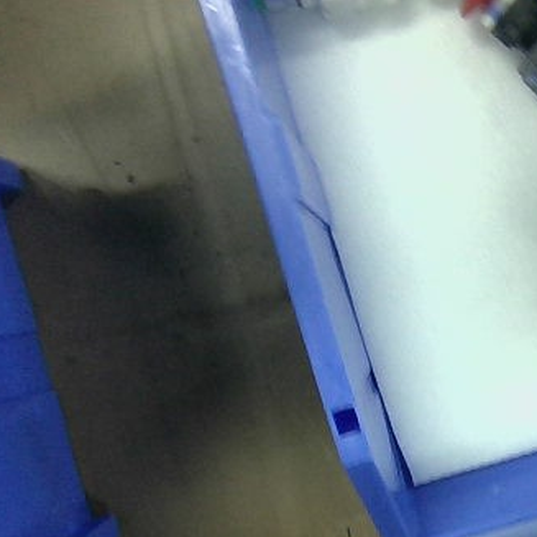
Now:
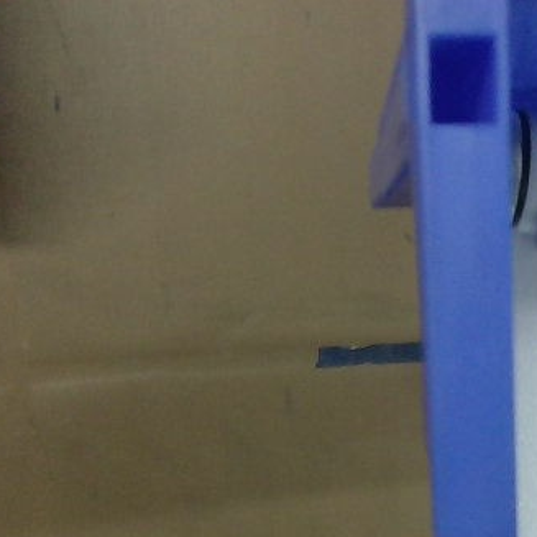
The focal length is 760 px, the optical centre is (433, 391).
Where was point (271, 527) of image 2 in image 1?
out of view
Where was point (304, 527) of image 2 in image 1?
out of view
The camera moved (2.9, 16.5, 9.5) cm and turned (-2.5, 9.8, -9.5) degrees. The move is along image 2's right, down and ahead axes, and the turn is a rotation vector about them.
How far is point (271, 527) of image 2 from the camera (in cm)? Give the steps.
Same point in image 1: out of view, so can't triangulate
Depth by eye ≈ 37.4 cm
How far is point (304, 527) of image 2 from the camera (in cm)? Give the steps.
Same point in image 1: out of view, so can't triangulate
Depth by eye ≈ 37.7 cm
